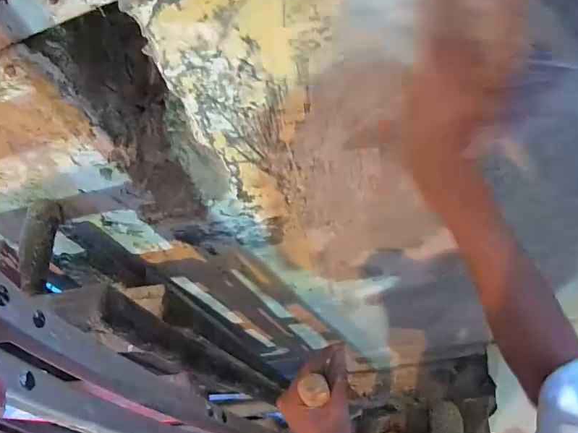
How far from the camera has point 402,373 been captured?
162.5 cm

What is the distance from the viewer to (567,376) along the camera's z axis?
31.4cm

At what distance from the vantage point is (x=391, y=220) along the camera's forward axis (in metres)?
0.55

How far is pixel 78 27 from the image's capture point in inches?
12.04

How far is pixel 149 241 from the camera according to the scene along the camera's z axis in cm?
56.4

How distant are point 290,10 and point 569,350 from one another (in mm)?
369

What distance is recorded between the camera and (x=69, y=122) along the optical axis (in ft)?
1.14

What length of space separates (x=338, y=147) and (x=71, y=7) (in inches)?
10.65

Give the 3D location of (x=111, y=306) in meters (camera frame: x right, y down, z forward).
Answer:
(-0.166, 0.081, 0.382)

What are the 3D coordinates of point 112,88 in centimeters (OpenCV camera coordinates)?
(-16.8, -11.8, 38.1)

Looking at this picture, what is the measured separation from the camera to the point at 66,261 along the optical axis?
491 millimetres

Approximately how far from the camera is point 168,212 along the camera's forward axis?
50.9cm

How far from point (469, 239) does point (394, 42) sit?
0.569ft

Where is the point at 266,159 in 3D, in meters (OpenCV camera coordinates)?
(-0.022, -0.054, 0.423)

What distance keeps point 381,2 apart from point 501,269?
0.24 meters

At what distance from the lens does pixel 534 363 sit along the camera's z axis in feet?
1.14

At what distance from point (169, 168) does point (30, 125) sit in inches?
6.10
